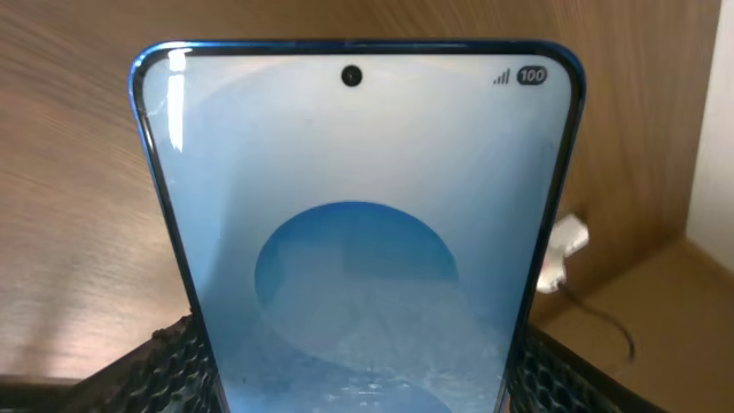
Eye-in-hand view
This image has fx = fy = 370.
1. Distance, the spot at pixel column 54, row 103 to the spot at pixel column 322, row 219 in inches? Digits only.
8.9
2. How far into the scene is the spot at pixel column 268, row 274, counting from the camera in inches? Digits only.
3.0
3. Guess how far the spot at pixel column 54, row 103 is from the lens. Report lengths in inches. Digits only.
8.3
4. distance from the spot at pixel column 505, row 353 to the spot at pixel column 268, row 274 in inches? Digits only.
2.2
